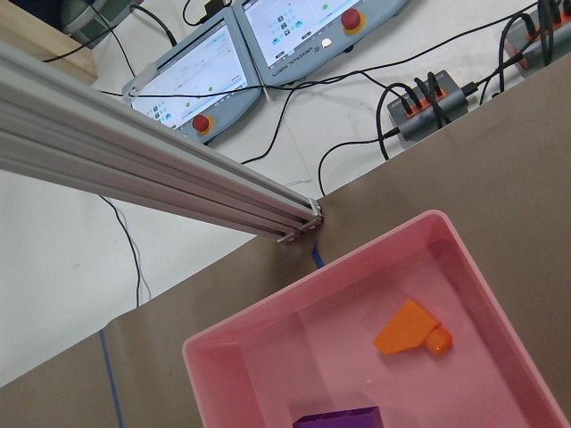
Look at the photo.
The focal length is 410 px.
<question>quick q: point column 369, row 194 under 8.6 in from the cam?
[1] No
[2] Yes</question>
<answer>1</answer>
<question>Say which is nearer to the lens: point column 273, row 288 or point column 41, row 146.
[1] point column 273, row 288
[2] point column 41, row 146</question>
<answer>2</answer>
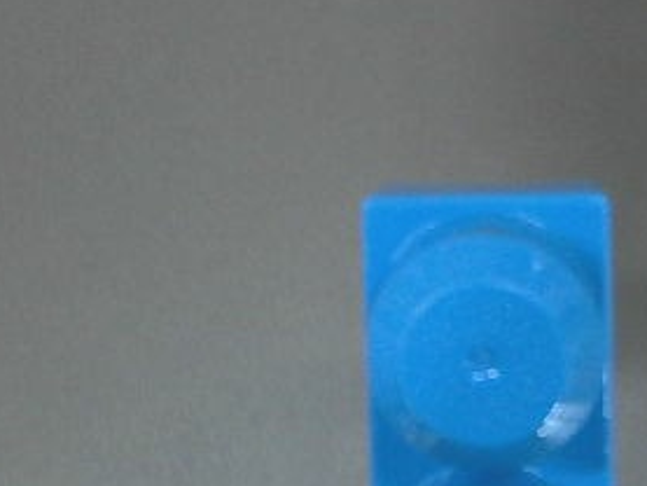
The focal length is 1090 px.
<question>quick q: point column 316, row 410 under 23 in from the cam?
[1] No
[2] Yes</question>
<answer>2</answer>
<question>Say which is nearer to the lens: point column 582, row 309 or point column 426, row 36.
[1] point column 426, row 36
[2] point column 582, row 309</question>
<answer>2</answer>
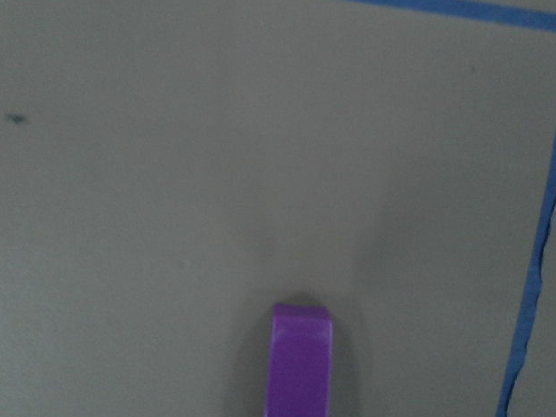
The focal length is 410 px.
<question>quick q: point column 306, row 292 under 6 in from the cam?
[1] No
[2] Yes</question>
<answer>1</answer>
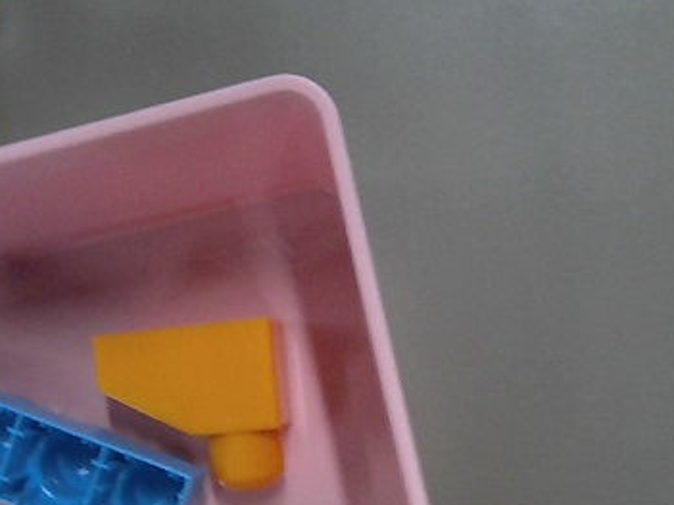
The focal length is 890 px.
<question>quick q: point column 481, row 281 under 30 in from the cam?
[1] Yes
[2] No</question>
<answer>1</answer>
